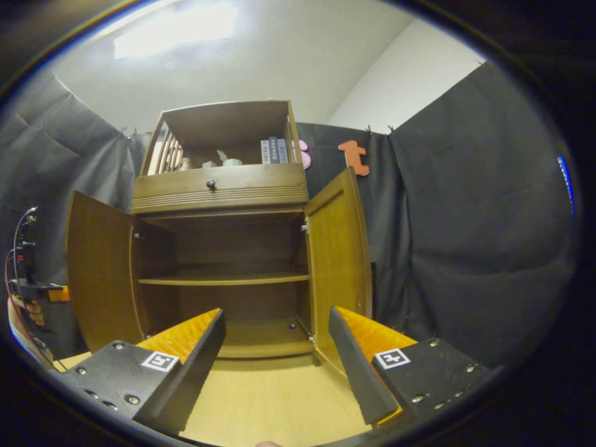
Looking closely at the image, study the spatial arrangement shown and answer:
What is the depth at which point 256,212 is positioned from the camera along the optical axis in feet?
1.89

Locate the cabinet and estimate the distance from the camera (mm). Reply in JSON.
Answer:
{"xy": [222, 186], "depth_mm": 561}

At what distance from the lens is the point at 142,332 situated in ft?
1.28

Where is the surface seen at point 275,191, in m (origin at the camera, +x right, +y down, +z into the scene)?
(-0.065, -0.109, 0.590)

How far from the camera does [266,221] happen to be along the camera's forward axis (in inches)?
29.38

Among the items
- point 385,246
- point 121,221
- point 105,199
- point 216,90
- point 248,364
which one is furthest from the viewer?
point 216,90

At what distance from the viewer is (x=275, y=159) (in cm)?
86.5

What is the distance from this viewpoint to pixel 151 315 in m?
0.47

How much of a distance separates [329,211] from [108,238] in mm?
583

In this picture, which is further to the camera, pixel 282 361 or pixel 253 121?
pixel 253 121

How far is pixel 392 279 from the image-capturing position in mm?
1046

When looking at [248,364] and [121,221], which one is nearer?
[121,221]

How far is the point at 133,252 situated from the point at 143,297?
0.17 m

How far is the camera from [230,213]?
0.56 metres

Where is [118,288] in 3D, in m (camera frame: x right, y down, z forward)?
(-0.489, 0.203, 0.353)

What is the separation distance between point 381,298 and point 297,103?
2736 mm

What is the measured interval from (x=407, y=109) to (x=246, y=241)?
1.64 metres

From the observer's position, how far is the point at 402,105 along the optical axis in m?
1.23
